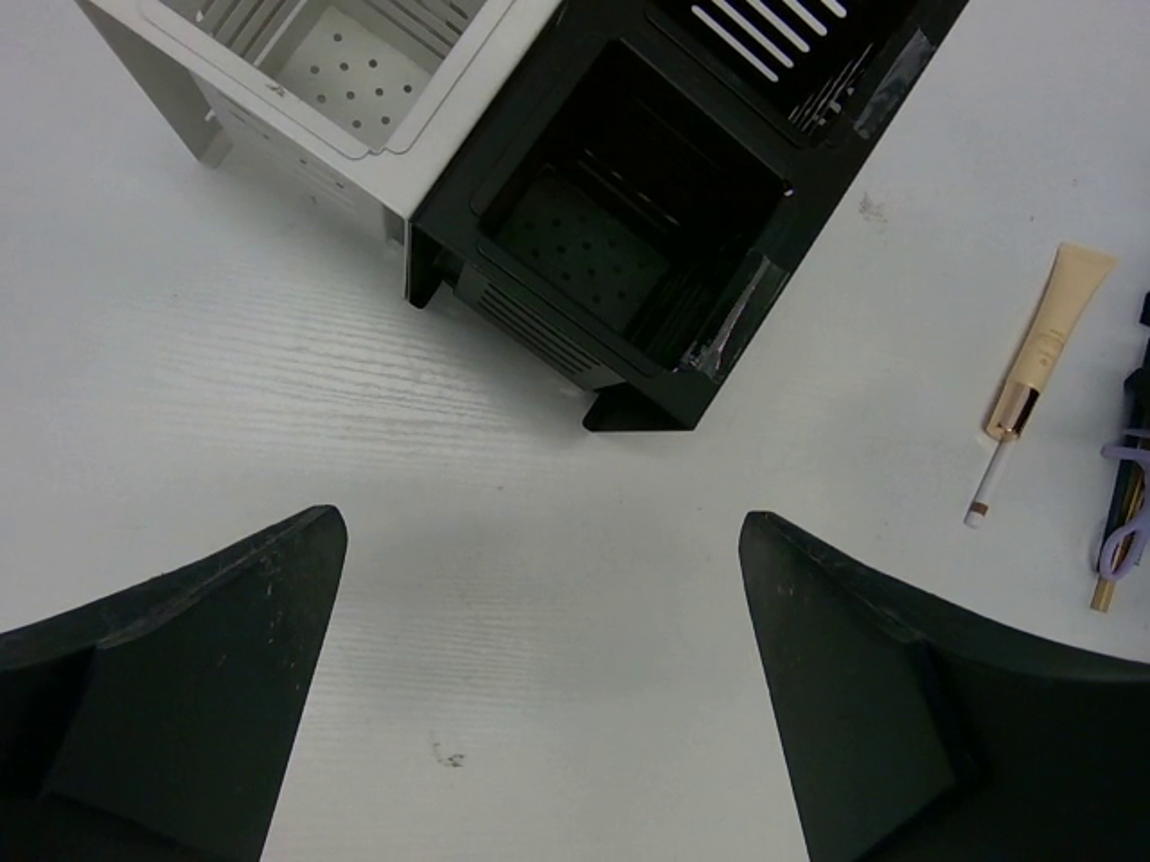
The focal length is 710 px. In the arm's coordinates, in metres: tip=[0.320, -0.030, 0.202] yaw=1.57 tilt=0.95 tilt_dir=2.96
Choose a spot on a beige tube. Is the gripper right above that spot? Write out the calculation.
Beige tube: at (1080, 270)
Going straight down, the gripper lands at: (459, 494)
Offset right in the picture ≈ 0.349 m
Offset up in the picture ≈ 0.128 m
Picture right, in the arm's axes = (cos(yaw), sin(yaw)) = (cos(1.57), sin(1.57)) = (0.001, 1.000)
Picture up, in the arm's axes = (-sin(yaw), cos(yaw)) = (-1.000, 0.001)
Move = offset right * picture right + offset up * picture up = 0.349 * (0.001, 1.000) + 0.128 * (-1.000, 0.001) = (-0.128, 0.349) m
Target = tip + move = (0.320, -0.030) + (-0.128, 0.349) = (0.192, 0.319) m
Length of the move = sqrt((-0.128)^2 + 0.349^2) = 0.372 m
Lined up (within 0.02 m)? 0.372 >= 0.02, so no
